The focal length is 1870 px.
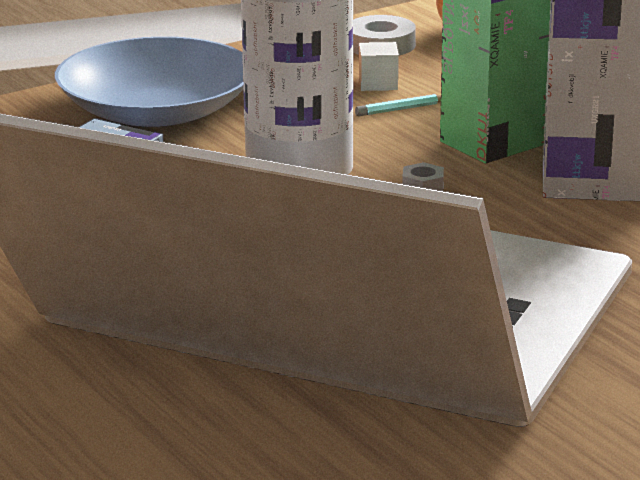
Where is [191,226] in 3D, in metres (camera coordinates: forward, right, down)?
(1.117, -0.077, -0.008)

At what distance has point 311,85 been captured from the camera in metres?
1.46

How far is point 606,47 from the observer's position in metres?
1.42

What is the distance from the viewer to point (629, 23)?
140.5 cm

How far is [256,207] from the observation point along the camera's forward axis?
1072 mm

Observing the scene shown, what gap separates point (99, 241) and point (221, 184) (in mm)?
141

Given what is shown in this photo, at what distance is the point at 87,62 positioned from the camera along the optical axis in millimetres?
1677

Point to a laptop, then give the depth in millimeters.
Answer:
[296, 270], 1114 millimeters

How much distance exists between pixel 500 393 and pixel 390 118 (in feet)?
1.72

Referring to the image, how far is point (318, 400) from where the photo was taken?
1200 mm

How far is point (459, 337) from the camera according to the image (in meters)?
1.11

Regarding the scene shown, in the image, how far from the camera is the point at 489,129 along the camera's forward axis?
1.52 metres

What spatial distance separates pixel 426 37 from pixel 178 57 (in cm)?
25.6

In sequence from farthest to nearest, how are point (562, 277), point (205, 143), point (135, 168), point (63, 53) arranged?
point (63, 53), point (205, 143), point (562, 277), point (135, 168)

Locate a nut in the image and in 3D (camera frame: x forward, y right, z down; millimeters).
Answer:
[424, 176], at (1494, 83, -51)

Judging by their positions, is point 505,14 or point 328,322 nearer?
point 328,322

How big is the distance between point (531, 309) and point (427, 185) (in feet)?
0.70

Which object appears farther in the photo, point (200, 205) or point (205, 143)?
point (205, 143)

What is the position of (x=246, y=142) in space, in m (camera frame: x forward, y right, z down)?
(1.513, -0.059, -0.079)
